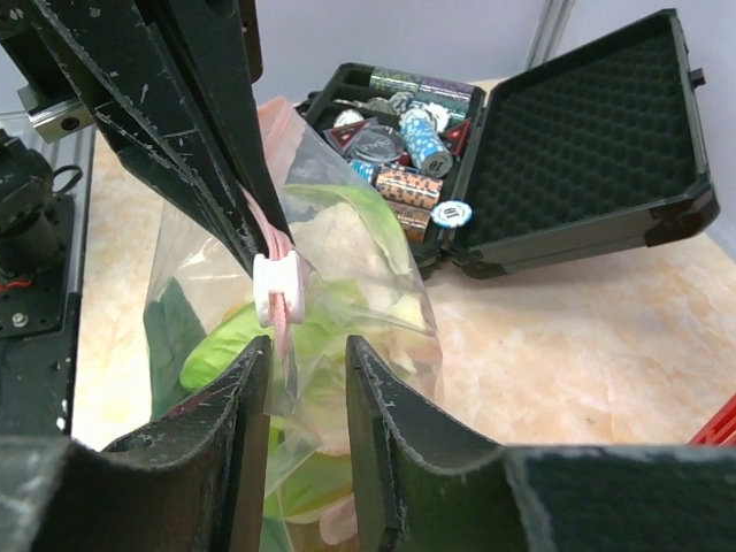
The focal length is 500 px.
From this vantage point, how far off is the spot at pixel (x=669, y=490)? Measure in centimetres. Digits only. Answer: 3.4
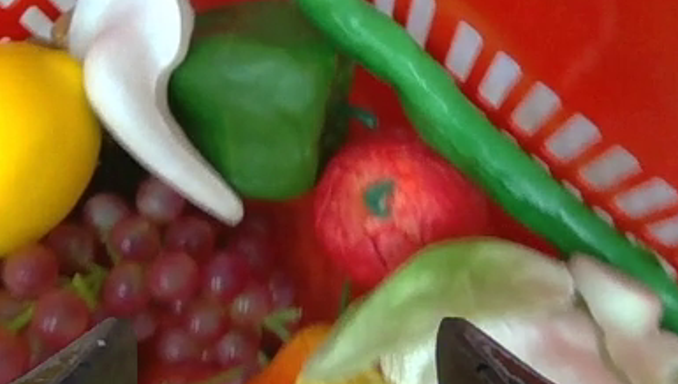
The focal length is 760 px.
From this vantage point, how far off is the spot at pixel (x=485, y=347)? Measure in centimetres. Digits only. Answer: 12.3
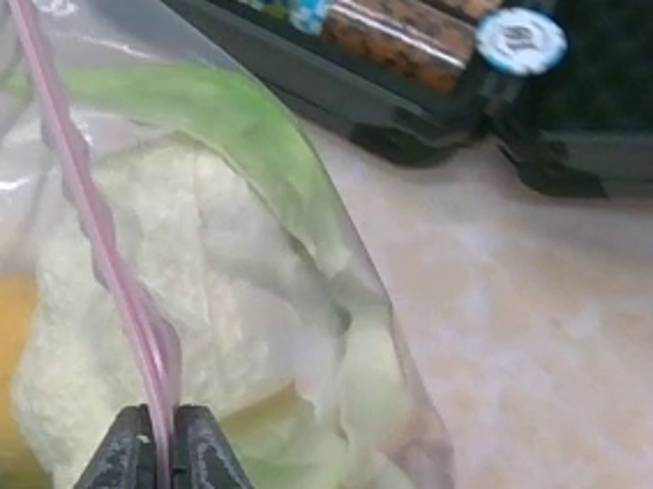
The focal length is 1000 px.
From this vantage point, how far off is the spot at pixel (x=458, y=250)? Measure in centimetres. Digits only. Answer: 50.7
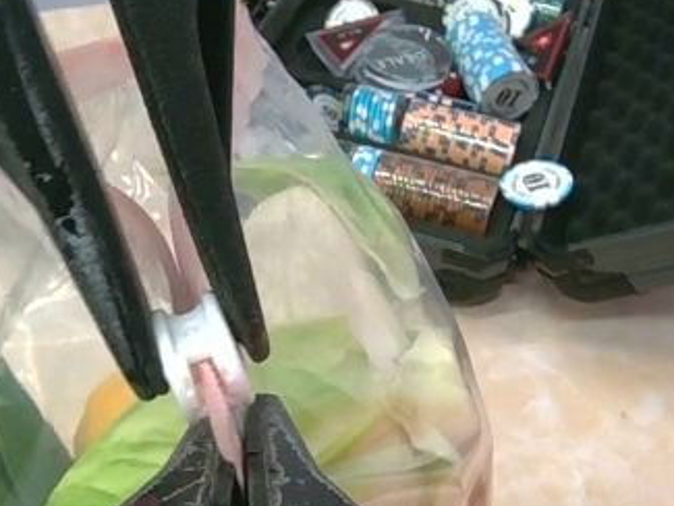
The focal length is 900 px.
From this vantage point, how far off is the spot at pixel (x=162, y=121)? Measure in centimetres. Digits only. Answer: 10.6
